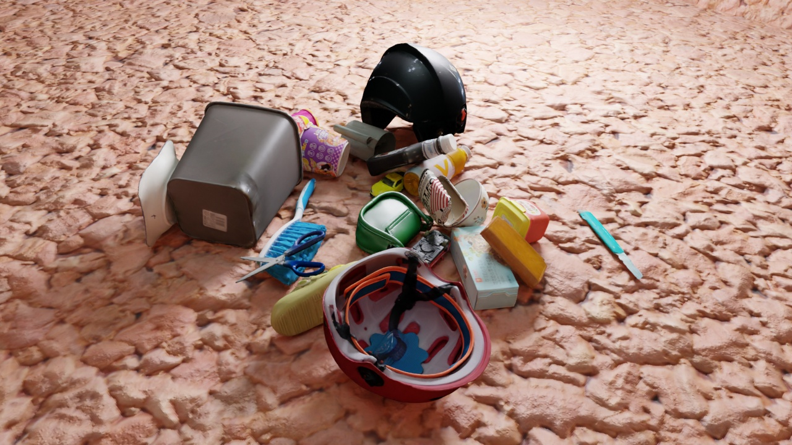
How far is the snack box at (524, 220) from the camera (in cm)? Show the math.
Endpoints: (499, 198), (544, 232)
Physical size ≈ 11.0 cm
Size in the image = sqrt((544 - 499)^2 + (232 - 198)^2) = 56 px
Focal length ≈ 570 px
Depth = focal length * physical size / size in the image = 570 * 11.0 / 56 = 112.0 cm
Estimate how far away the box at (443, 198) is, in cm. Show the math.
Endpoints: (422, 173), (459, 222)
Physical size ≈ 12.0 cm
Size in the image = sqrt((459 - 422)^2 + (222 - 173)^2) = 61 px
Depth = focal length * physical size / size in the image = 570 * 12.0 / 61 = 112.1 cm
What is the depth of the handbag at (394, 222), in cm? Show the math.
Endpoints: (357, 222), (433, 222)
Physical size ≈ 14.4 cm
Size in the image = 433 - 357 = 76 px
Depth = focal length * physical size / size in the image = 570 * 14.4 / 76 = 108.0 cm
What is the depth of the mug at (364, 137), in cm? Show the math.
Endpoints: (333, 127), (395, 148)
Physical size ≈ 14.8 cm
Size in the image = sqrt((395 - 333)^2 + (148 - 127)^2) = 65 px
Depth = focal length * physical size / size in the image = 570 * 14.8 / 65 = 129.8 cm
